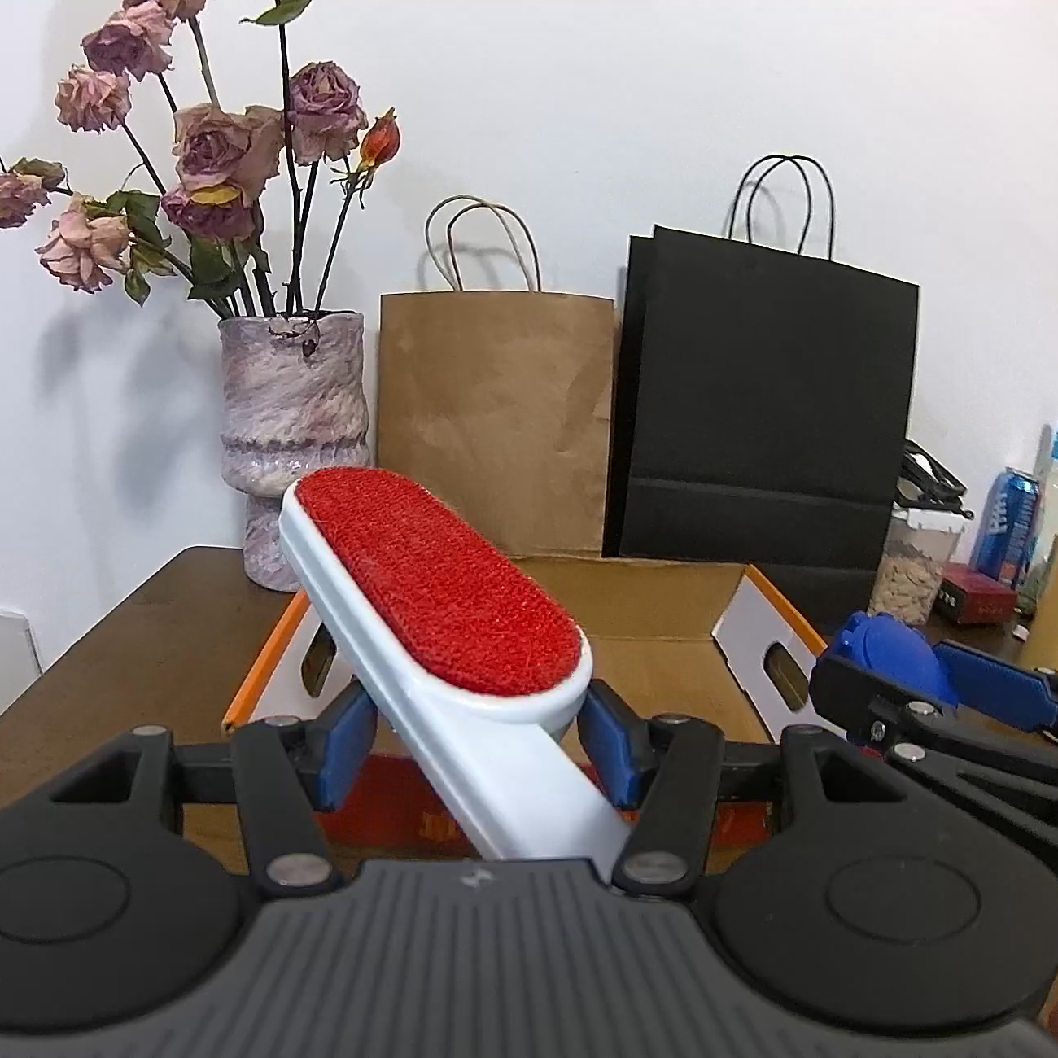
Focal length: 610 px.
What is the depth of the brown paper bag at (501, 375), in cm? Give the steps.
Physical span ≈ 20.7 cm
Opposite edges: (378, 369), (611, 381)
Span in pixels = sqrt((611 - 378)^2 + (381 - 369)^2) = 233 px
Depth = focal length * physical span / span in pixels = 610 * 20.7 / 233 = 54.2 cm
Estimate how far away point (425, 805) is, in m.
0.26
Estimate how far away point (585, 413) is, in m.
0.50
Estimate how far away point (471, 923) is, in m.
0.05
